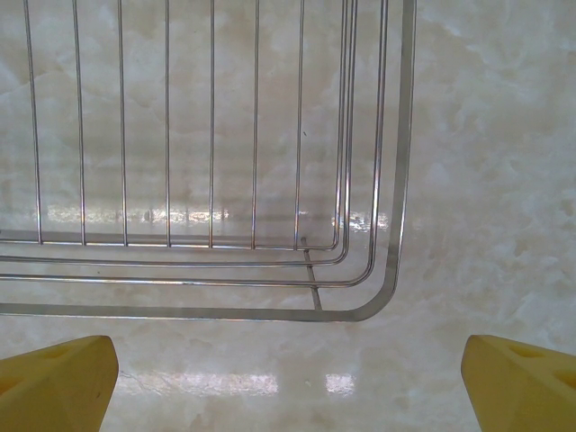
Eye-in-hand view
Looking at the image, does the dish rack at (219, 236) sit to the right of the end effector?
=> nope
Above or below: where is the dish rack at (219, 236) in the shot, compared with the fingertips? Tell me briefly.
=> In the shot, the dish rack at (219, 236) is above the fingertips.
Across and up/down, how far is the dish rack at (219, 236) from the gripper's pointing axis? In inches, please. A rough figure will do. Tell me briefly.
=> It's 2 inches left and 2 inches down.
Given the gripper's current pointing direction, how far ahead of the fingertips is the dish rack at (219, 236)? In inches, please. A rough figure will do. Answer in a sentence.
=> Measured along the approach axis, the fingertips are short of the dish rack at (219, 236) by 7 inches.
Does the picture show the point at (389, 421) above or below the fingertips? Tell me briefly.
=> The point at (389, 421) appears below the fingertips in the picture.
